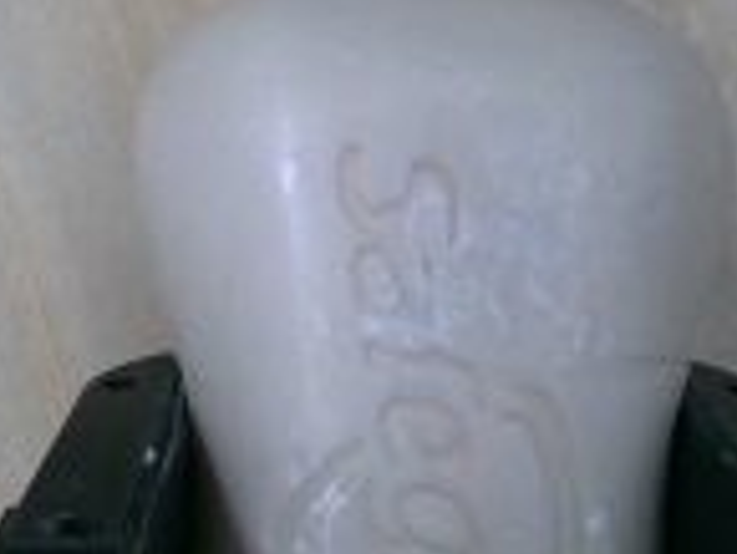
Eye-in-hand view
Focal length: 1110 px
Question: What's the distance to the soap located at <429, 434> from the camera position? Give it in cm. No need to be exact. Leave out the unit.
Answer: 7

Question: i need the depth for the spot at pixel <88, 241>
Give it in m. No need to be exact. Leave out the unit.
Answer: 0.13

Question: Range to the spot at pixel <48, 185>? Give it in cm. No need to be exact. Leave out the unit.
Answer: 13

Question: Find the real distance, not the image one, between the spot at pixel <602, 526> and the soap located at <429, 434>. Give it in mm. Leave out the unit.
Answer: 14

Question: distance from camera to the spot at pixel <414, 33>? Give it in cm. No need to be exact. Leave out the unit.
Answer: 8

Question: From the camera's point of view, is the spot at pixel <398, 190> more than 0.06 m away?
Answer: Yes.

